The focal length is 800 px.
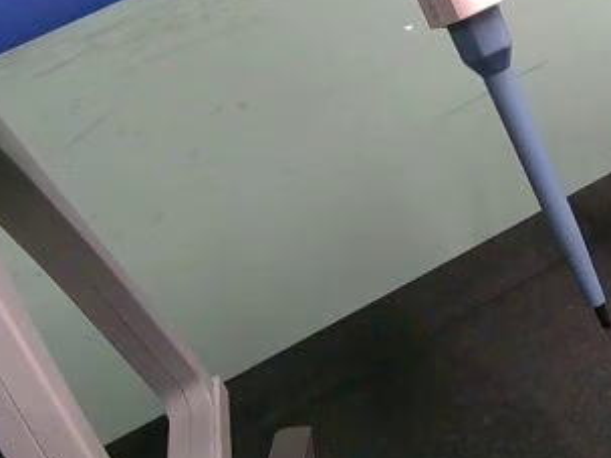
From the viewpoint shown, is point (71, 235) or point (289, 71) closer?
point (71, 235)

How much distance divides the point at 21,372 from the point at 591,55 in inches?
24.35

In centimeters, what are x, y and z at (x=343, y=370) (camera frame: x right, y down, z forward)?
(2.0, 6.7, 39.5)

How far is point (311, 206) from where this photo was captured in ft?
2.383

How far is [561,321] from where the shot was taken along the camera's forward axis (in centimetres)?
34.8

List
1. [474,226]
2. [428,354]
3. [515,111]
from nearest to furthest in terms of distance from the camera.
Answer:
[515,111]
[428,354]
[474,226]

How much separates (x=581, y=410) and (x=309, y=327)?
0.480m

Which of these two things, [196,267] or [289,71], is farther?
[196,267]

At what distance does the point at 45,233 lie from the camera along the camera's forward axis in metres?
0.332

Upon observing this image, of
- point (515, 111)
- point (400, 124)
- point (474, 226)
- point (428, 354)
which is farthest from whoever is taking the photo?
point (474, 226)

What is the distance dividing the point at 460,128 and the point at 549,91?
95mm

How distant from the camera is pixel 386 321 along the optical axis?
41.0cm

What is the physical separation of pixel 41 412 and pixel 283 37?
459 mm

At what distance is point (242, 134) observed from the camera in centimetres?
68.9

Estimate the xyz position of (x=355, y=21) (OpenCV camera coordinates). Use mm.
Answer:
(42, -176, 664)

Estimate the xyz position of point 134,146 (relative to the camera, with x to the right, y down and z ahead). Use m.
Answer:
(-0.138, -0.069, 0.679)

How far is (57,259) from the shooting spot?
34.2 cm

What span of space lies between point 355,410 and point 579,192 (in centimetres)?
16.9

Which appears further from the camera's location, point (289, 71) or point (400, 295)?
point (289, 71)

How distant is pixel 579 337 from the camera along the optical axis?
0.335m

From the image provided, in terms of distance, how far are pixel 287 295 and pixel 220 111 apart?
0.186 m

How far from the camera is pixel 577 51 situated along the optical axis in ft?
2.344

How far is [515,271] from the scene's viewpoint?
39.2 centimetres
